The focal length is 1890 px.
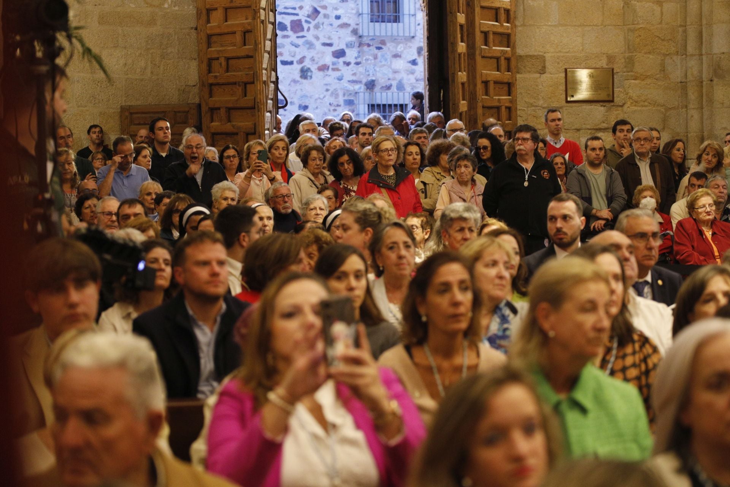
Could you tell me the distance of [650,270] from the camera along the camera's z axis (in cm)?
1071

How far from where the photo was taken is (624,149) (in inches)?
876

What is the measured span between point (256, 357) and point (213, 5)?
17.4 m

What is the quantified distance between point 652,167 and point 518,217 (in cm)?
462

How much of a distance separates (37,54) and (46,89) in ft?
0.61

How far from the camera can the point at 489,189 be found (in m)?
16.8

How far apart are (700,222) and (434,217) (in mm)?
2385

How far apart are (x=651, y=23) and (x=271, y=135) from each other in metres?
5.97

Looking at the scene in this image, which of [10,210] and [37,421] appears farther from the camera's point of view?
[37,421]

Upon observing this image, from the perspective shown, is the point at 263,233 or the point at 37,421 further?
the point at 263,233

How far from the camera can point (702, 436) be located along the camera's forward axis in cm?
458

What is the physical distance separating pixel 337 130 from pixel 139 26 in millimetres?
2779

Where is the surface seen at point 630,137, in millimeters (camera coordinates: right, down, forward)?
(3139, -1253, 22326)

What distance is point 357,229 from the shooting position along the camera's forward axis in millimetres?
11285

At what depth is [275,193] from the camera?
14900mm

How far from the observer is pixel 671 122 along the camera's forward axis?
26618 millimetres

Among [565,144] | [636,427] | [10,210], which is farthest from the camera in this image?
[565,144]

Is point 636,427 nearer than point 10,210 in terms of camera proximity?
No

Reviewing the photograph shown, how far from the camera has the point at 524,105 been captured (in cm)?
2618

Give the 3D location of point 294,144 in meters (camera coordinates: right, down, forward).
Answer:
(-0.79, -1.10, 21.09)

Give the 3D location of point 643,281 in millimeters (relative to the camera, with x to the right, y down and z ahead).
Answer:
(1554, 213, 10509)

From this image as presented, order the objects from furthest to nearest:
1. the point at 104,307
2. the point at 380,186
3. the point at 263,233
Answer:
the point at 380,186, the point at 263,233, the point at 104,307

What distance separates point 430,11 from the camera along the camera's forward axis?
27.4 m
